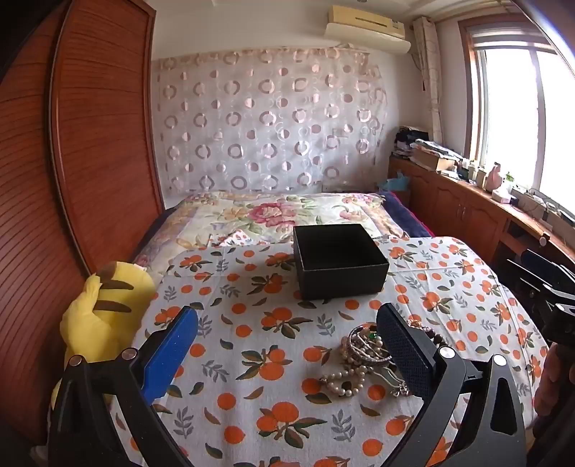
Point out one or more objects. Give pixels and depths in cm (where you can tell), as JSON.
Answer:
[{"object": "louvred wooden wardrobe", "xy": [90, 143]}, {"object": "air conditioner", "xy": [366, 30]}, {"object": "bed", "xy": [272, 212], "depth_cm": 125.0}]

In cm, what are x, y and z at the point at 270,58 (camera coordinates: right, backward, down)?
(-15.6, -149.9, -172.8)

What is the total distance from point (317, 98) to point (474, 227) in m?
1.728

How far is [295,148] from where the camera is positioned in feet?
6.562

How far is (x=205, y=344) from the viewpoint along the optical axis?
0.248 metres

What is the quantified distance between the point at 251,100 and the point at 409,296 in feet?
6.760

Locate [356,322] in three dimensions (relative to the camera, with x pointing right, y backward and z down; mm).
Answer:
(93, -277, 105)

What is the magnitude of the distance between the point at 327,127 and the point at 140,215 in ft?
5.843

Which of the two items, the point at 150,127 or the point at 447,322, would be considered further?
the point at 150,127

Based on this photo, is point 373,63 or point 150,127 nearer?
point 150,127

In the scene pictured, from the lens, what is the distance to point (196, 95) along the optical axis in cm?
160.9

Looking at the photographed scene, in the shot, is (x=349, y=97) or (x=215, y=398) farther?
(x=349, y=97)

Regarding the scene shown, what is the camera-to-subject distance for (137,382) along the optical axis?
4.9cm

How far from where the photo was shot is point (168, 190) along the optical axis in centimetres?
205.0

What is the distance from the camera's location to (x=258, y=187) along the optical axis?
7.111 feet

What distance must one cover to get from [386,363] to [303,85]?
218.0cm

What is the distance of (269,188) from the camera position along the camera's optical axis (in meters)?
2.184

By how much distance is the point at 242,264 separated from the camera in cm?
39.2
